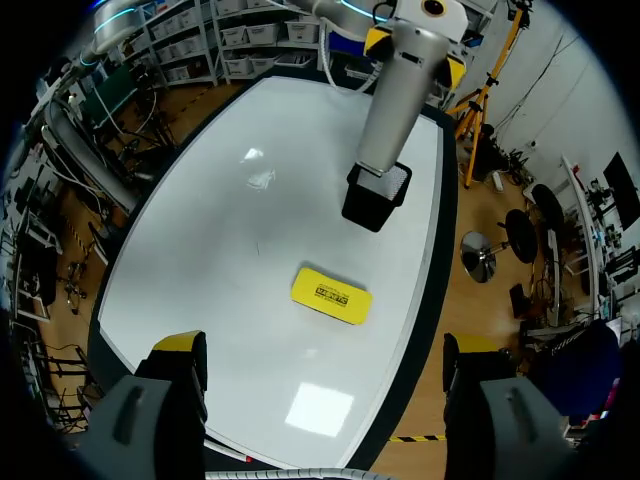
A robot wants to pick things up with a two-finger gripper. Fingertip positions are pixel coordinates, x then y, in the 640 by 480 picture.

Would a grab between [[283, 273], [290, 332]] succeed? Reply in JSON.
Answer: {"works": false, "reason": "slips"}

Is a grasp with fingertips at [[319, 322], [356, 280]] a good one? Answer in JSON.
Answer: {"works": true}

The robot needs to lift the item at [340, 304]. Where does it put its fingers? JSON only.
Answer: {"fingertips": [[321, 321], [339, 276]]}

